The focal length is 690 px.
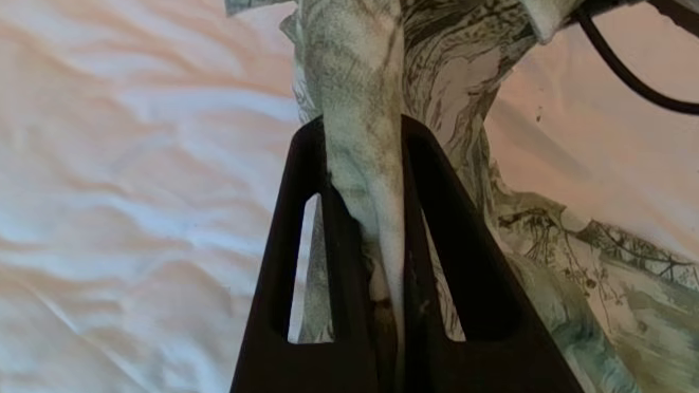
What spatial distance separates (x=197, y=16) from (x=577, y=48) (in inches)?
12.87

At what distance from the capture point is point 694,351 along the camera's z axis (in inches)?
19.05

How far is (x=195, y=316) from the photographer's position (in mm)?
442

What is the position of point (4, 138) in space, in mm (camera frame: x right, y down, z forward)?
(-242, -41, 468)

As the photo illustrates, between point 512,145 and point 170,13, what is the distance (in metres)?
0.288

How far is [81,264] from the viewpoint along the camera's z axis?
1.445 ft

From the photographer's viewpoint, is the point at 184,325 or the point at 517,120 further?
the point at 517,120

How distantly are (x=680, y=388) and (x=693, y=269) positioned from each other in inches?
3.39

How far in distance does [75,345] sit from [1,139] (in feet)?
0.521

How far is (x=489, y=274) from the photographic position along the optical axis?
9.8 cm

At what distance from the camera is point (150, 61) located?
515 millimetres

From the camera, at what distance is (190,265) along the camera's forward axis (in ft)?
1.496

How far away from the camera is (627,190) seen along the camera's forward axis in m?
0.548

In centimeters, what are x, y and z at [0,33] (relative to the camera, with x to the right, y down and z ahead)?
(-26.6, -12.5, 50.3)

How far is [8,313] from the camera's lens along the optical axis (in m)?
0.418

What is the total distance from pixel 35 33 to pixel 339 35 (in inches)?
19.25

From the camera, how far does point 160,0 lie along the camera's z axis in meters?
0.541

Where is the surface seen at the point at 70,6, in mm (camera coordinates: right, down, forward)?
(-220, -150, 524)

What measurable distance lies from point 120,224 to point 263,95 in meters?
0.145
